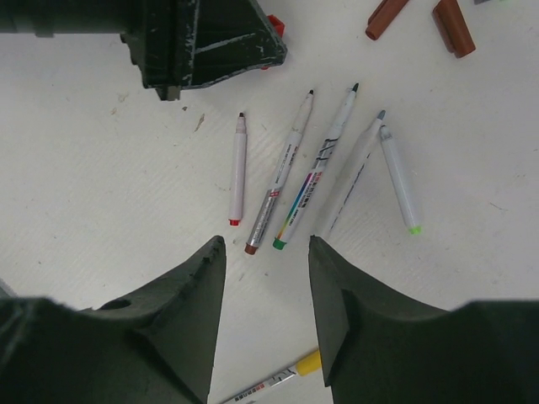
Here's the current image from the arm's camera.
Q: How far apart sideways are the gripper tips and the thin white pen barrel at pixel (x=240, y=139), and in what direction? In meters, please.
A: left: 0.022 m
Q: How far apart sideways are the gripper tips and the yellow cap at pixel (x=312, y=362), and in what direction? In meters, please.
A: right: 0.034 m
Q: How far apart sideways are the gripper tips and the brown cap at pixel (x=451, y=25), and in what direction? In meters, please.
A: right: 0.123 m
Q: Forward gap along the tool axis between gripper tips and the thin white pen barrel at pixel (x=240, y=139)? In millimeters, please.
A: approximately 116 mm
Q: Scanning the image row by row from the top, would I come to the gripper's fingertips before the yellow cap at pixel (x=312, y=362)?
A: yes
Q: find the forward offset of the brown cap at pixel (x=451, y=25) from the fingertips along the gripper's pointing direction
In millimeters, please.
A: approximately 150 mm
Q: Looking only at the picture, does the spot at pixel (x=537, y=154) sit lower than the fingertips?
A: no
